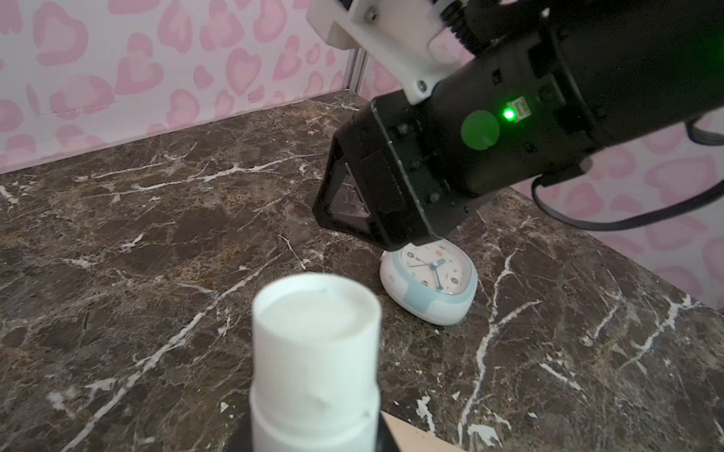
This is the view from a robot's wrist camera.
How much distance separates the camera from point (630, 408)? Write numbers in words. Fifteen inches
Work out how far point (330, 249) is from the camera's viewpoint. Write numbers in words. Sixteen inches
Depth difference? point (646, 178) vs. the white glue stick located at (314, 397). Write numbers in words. Twenty-one inches
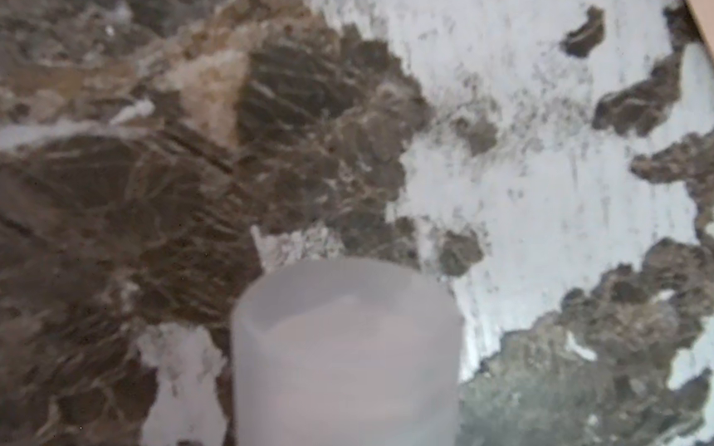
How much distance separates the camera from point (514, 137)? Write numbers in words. Four inches
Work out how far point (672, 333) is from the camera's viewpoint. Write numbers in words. Four inches
